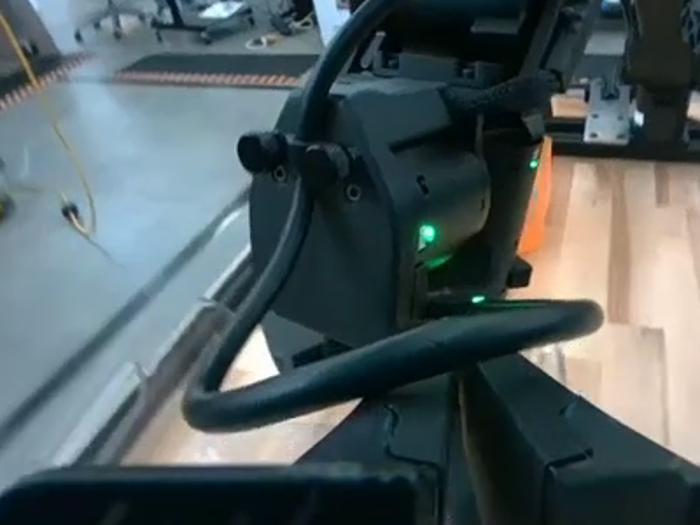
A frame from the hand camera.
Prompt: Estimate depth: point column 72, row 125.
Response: about 3.44 metres

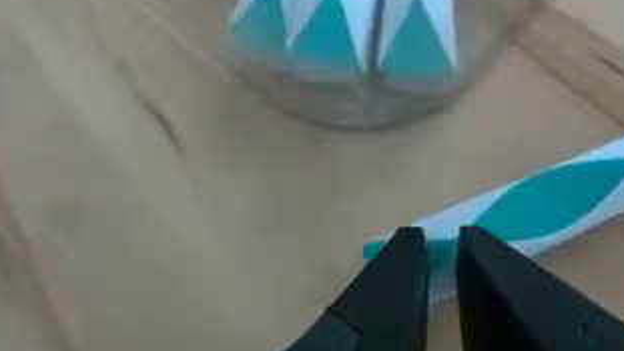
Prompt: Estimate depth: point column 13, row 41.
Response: about 0.16 metres

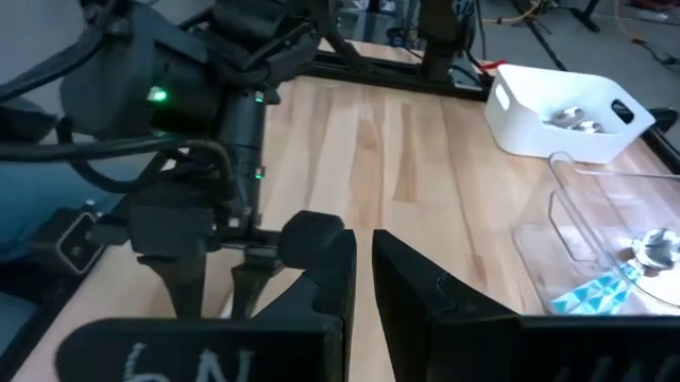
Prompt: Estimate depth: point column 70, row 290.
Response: about 0.30 metres

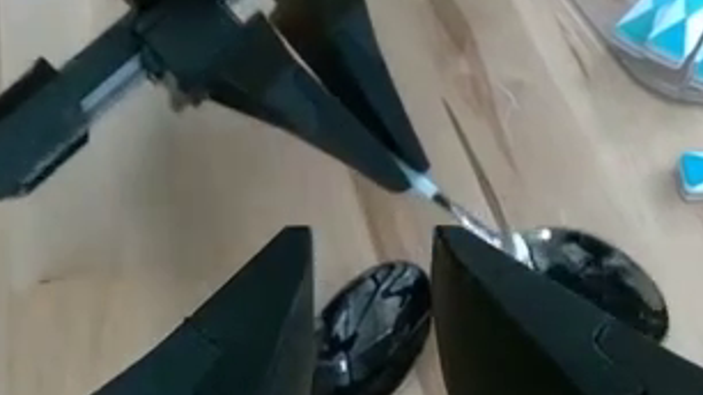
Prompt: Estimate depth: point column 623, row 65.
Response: about 0.29 metres

